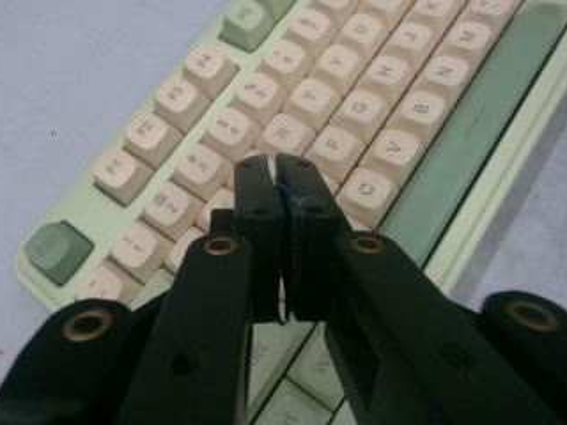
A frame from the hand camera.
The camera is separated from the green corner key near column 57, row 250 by 5.2 inches.
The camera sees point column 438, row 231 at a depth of 5.1 inches.
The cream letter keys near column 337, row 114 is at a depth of 5.8 inches.
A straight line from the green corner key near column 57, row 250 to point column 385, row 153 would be 4.8 inches long.
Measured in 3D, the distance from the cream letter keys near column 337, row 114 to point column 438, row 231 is 2.2 inches.
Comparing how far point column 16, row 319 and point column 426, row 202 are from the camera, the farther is point column 16, row 319.
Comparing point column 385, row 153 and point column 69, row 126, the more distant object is point column 69, row 126.
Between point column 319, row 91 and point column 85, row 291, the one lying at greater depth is point column 319, row 91.
